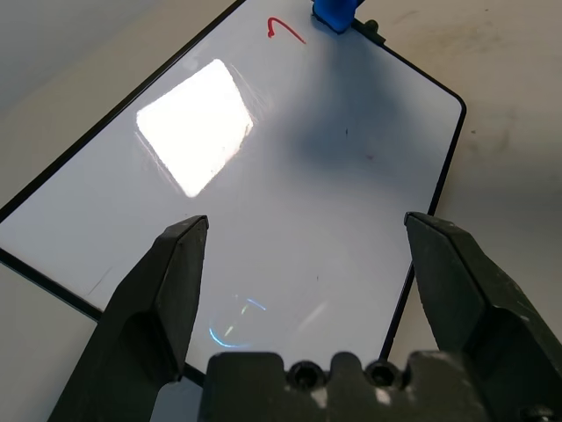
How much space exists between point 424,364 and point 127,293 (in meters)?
0.067

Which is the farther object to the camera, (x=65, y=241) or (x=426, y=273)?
(x=65, y=241)

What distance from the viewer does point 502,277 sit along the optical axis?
0.085 meters

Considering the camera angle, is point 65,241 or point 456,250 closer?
point 456,250

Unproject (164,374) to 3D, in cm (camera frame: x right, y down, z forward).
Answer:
(-3.1, 4.3, 9.1)

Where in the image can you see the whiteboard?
[290,202]

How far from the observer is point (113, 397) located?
0.230 ft

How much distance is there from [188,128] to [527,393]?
0.243 m

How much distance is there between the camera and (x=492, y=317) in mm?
78

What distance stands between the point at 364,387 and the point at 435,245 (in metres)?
0.059

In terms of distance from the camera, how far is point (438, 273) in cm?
10.2

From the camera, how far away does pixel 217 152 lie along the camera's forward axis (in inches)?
10.09

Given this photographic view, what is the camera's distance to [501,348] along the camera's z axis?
0.078 meters

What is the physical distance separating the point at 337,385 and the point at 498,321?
0.043 meters

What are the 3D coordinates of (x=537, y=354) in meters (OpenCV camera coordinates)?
(0.051, 0.028, 0.068)

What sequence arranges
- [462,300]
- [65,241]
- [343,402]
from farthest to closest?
[65,241], [462,300], [343,402]

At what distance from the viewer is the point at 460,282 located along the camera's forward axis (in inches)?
3.54

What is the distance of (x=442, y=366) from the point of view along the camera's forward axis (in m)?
0.064
